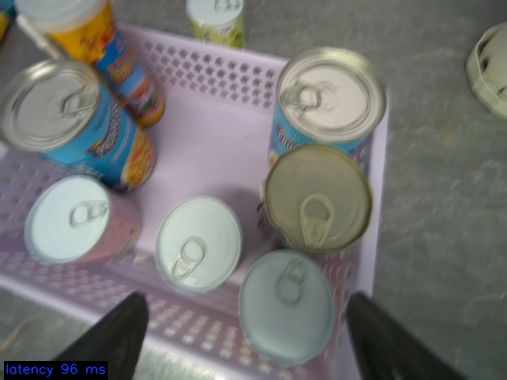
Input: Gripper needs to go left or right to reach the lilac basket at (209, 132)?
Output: left
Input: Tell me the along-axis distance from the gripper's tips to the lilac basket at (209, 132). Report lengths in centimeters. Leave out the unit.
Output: 22.1
